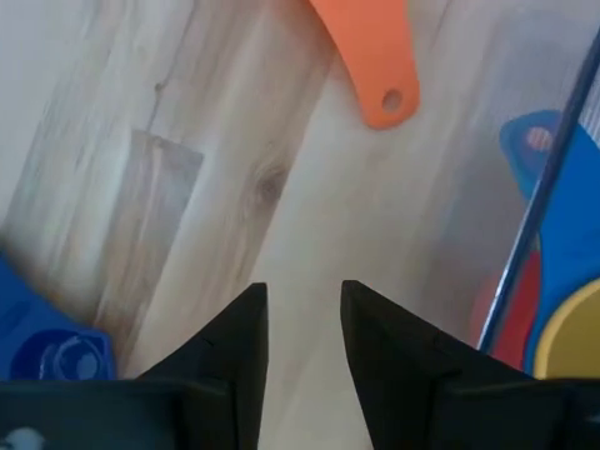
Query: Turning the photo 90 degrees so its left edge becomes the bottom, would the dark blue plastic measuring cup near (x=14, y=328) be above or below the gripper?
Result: below
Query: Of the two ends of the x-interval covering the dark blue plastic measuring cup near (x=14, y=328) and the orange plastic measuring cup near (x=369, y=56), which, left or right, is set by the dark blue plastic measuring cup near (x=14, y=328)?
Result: left
